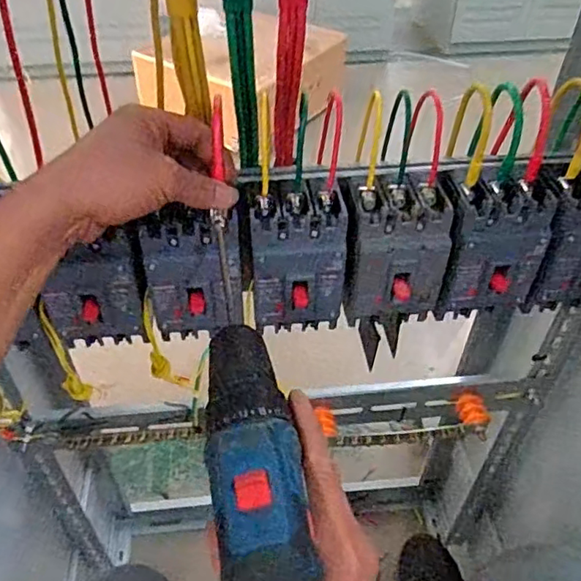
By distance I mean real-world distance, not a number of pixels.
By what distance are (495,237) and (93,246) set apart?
31.8 centimetres

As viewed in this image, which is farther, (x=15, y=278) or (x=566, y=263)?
(x=566, y=263)

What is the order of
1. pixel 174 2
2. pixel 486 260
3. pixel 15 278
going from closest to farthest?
pixel 15 278 → pixel 174 2 → pixel 486 260

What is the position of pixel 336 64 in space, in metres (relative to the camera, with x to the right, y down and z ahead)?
(0.194, -0.964, 2.423)

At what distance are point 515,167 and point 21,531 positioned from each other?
69.3cm

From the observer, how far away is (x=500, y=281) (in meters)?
0.483

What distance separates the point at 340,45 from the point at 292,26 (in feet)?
7.167

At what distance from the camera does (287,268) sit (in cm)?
45.4

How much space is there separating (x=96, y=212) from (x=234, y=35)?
145 mm

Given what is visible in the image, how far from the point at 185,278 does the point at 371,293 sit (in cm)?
15.5

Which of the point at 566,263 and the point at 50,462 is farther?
the point at 50,462

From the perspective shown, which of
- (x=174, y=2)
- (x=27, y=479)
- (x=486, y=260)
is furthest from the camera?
(x=27, y=479)

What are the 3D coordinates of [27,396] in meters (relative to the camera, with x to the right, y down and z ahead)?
(-0.308, 0.125, 0.661)

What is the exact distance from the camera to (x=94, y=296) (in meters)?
0.447

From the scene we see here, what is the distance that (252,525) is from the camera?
0.874ft

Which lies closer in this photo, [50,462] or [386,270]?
[386,270]

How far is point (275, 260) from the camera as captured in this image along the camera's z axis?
0.449 meters

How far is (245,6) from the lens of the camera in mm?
355

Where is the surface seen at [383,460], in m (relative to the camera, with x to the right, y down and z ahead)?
(0.211, 0.385, 1.291)

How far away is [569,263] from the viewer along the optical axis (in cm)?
48.7

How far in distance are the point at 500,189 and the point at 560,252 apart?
75 millimetres

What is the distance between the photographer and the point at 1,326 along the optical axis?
0.306 meters

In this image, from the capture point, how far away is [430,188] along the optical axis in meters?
0.463
